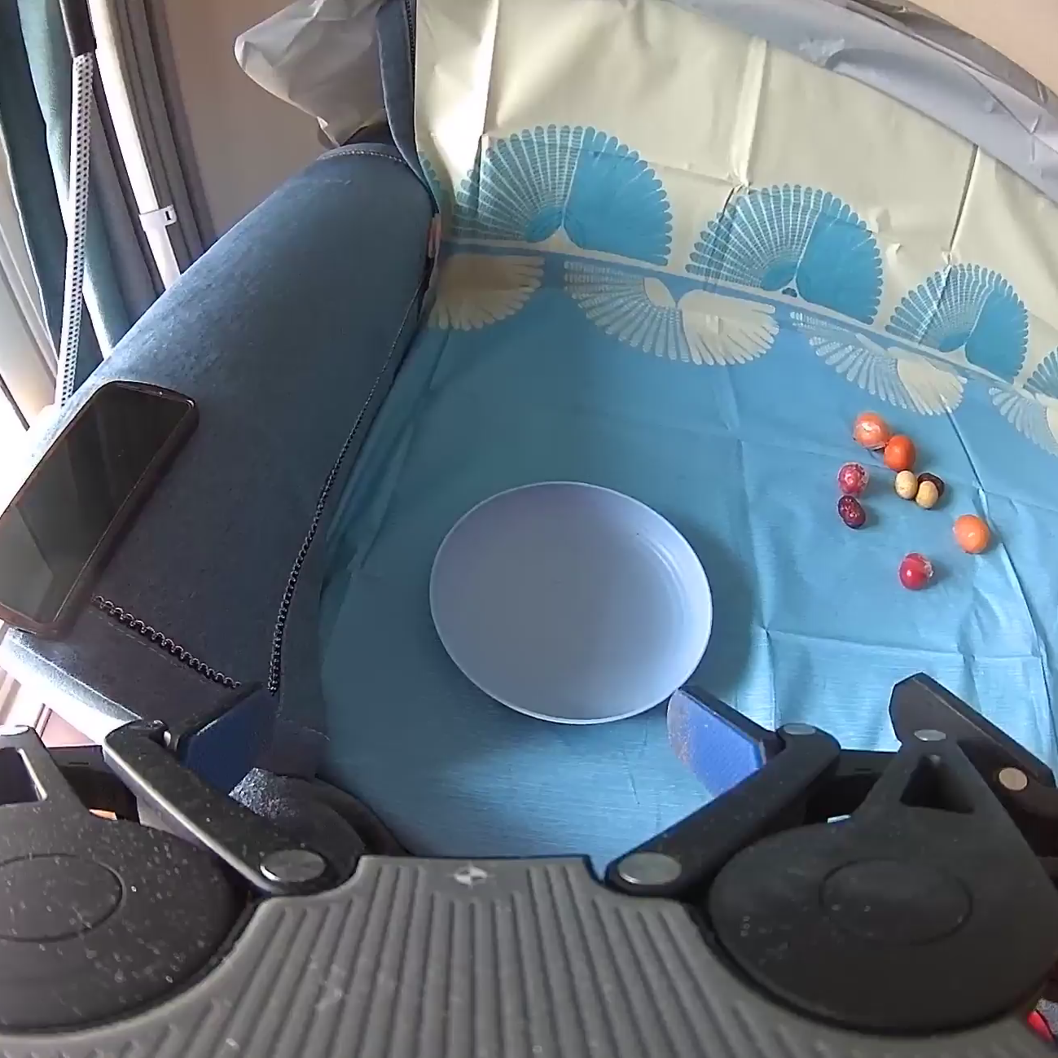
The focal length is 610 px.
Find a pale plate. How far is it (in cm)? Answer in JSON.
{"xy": [571, 603], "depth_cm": 43.1}
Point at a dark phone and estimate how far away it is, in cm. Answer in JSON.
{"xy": [82, 505], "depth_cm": 27.3}
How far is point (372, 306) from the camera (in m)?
0.527
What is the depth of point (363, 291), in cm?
51.0
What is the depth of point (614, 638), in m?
0.412
